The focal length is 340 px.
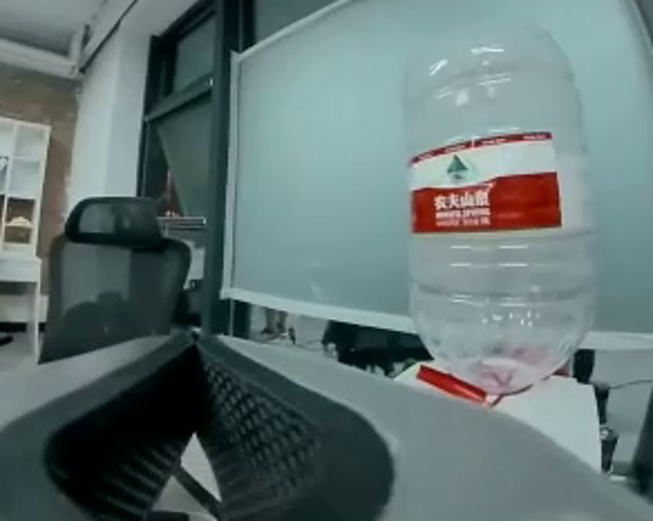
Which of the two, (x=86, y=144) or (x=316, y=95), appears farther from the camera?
(x=86, y=144)

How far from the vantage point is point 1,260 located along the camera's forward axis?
164.3 cm

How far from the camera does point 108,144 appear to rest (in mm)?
1746

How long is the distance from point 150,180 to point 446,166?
204.3cm

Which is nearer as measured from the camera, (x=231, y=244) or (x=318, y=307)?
(x=318, y=307)

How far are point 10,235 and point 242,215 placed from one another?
2.07 metres

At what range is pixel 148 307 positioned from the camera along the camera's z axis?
3.199 ft

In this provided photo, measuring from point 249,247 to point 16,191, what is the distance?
6.768ft

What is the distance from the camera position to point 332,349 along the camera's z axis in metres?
1.38

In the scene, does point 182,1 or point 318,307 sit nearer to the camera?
point 318,307

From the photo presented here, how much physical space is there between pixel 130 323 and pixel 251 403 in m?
1.05

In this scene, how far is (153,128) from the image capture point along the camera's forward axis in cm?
191.6

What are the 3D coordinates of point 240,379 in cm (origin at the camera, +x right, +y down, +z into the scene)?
(-2.1, 3.2, 9.0)

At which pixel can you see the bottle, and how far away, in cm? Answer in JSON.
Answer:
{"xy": [499, 204], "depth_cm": 36.4}

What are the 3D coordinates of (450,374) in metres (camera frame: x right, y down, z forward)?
(0.154, 0.140, 0.442)

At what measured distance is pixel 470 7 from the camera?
0.89m

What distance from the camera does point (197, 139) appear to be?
5.554 ft

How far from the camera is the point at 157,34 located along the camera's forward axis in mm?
1862
